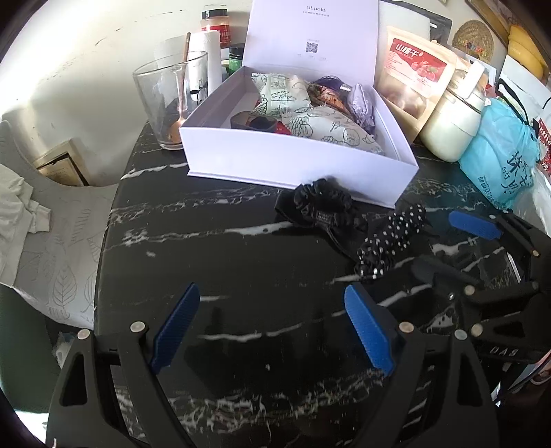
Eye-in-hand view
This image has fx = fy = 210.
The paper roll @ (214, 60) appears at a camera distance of 0.256 m.
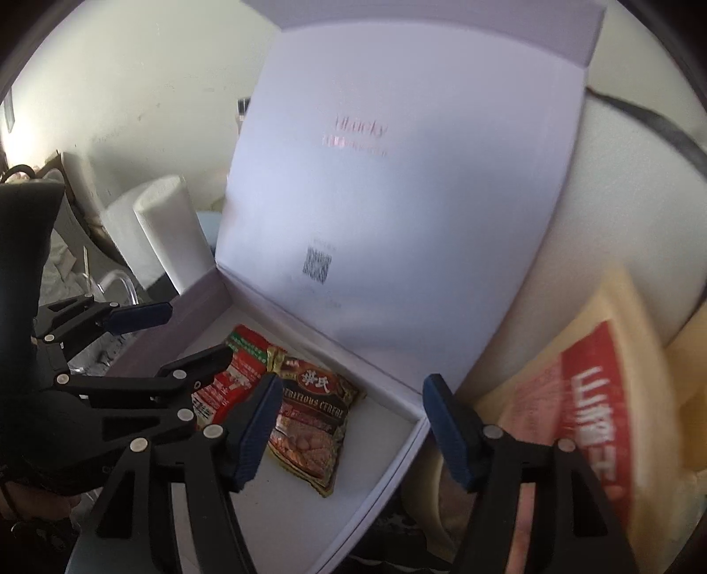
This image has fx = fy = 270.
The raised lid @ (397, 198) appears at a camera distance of 0.140 m.
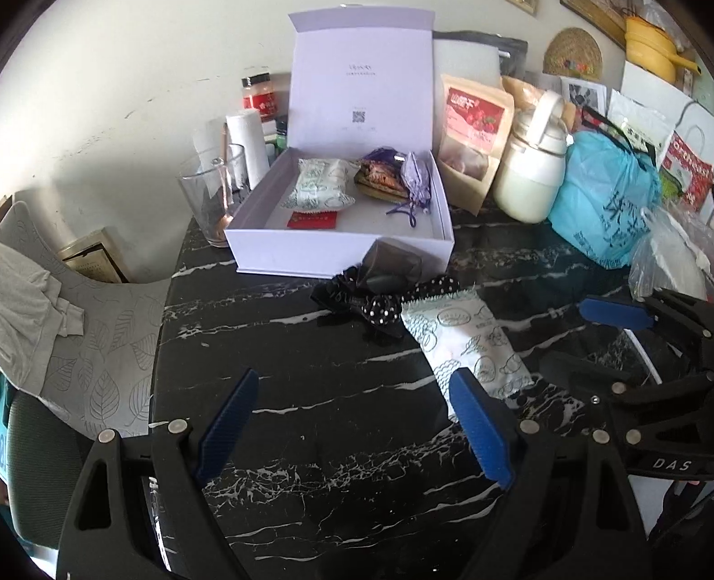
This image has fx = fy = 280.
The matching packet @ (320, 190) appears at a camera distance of 0.306 m.
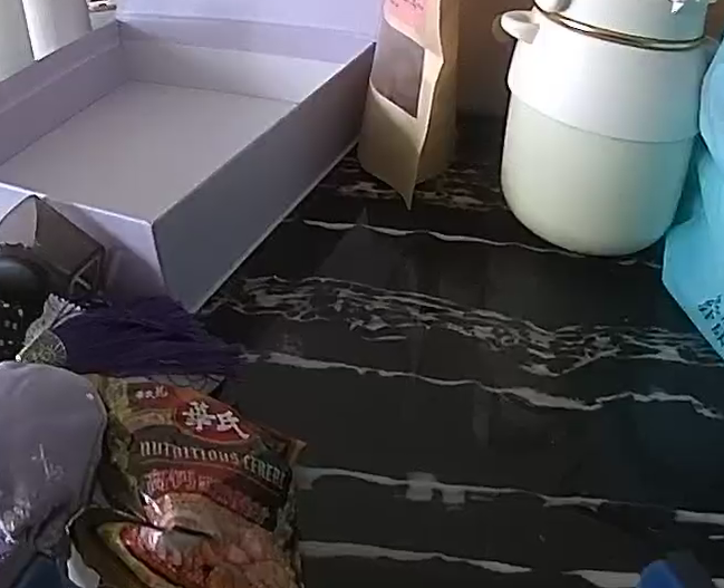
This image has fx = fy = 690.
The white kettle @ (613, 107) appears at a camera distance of 0.279 m.
